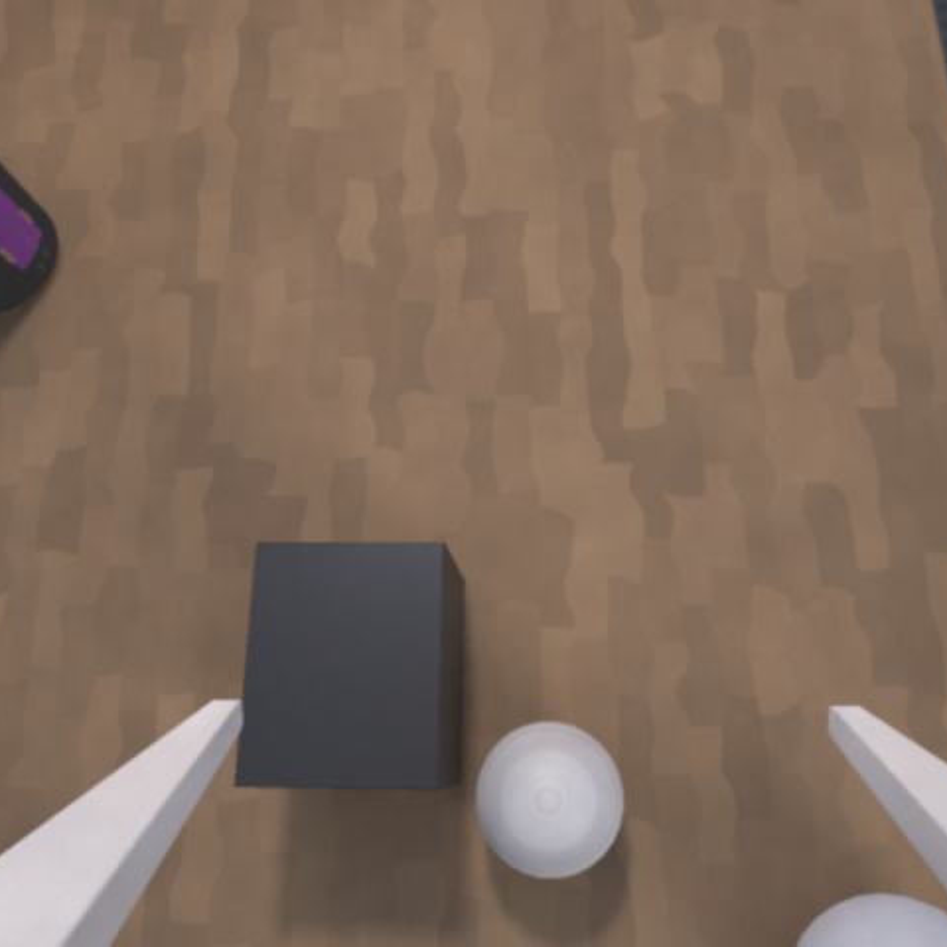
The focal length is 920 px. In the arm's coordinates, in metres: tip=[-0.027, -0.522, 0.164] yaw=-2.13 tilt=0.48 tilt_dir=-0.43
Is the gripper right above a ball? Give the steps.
Ball: at (549, 800)
Where the gripper would land: (545, 734)
Offset right in the picture: about 0.001 m
Offset up in the picture: about -0.017 m
Picture right, in the arm's axes = (cos(yaw), sin(yaw)) = (cos(-2.13), sin(-2.13)) = (-0.531, -0.848)
Picture up, in the arm's axes = (-sin(yaw), cos(yaw)) = (0.848, -0.531)
Move = offset right * picture right + offset up * picture up = 0.001 * (-0.531, -0.848) + (-0.017) * (0.848, -0.531) = (-0.015, 0.008) m
New position = tip + move = (-0.027, -0.522) + (-0.015, 0.008) = (-0.042, -0.514) m
Length of the move = sqrt((-0.015)^2 + 0.008^2) = 0.017 m
Lined up (within 0.02 m)? 0.017 < 0.02, so yes
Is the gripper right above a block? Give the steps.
Block: at (354, 667)
Where the gripper would land: (545, 734)
Offset right in the picture: about -0.050 m
Offset up in the picture: about 0.016 m
Picture right, in the arm's axes = (cos(yaw), sin(yaw)) = (cos(-2.13), sin(-2.13)) = (-0.531, -0.848)
Picture up, in the arm's axes = (-sin(yaw), cos(yaw)) = (0.848, -0.531)
Move = offset right * picture right + offset up * picture up = -0.050 * (-0.531, -0.848) + 0.016 * (0.848, -0.531) = (0.040, 0.034) m
New position = tip + move = (-0.027, -0.522) + (0.040, 0.034) = (0.013, -0.488) m
Length of the move = sqrt(0.040^2 + 0.034^2) = 0.052 m
Lined up (within 0.02 m)? 0.052 >= 0.02, so no
